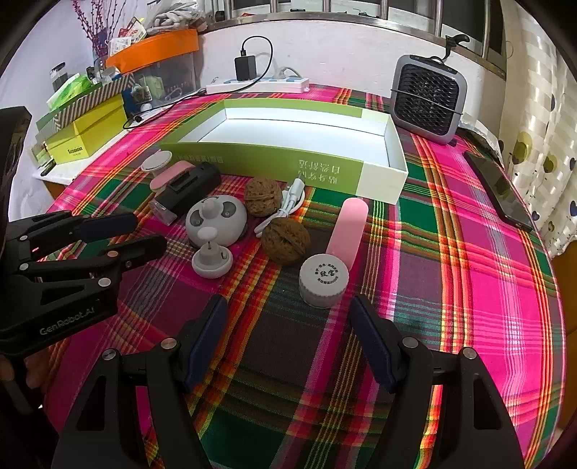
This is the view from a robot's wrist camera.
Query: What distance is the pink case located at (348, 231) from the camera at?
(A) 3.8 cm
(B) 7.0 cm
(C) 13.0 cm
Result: (C) 13.0 cm
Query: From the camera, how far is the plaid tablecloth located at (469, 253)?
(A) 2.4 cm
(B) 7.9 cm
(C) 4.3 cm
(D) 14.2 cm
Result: (D) 14.2 cm
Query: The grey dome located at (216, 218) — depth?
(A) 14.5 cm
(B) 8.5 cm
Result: (A) 14.5 cm
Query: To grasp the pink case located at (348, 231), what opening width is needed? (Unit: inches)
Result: 0.7 in
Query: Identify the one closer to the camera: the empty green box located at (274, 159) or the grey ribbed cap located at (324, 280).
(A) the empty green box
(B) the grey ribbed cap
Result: (B) the grey ribbed cap
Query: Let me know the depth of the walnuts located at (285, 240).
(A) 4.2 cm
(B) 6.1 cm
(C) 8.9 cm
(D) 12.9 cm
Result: (D) 12.9 cm
